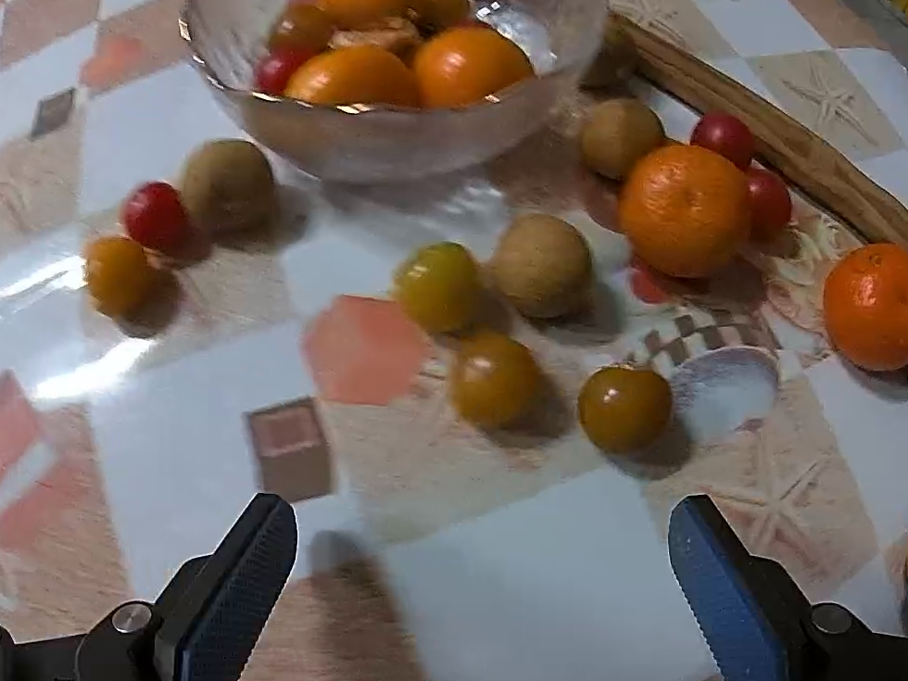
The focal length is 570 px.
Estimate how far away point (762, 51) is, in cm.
21.0
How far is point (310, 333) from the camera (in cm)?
14.6
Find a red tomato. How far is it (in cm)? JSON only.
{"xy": [725, 134], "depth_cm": 16.0}
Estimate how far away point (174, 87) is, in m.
0.17
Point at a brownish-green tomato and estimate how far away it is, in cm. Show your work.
Position in the image: (622, 402)
Edge pixels: (578, 409), (671, 409)
Span in pixels = 671 - 578 = 93 px
Physical span ≈ 2.2 cm
Distance = focal length * physical span / span in pixels = 570 * 2.2 / 93 = 13.5 cm
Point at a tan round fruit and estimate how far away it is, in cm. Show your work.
Position in the image: (539, 264)
Edge pixels: (507, 230), (583, 306)
Span in pixels = sqrt((583 - 507)^2 + (306 - 230)^2) = 107 px
Physical span ≈ 2.7 cm
Distance = focal length * physical span / span in pixels = 570 * 2.7 / 107 = 14.4 cm
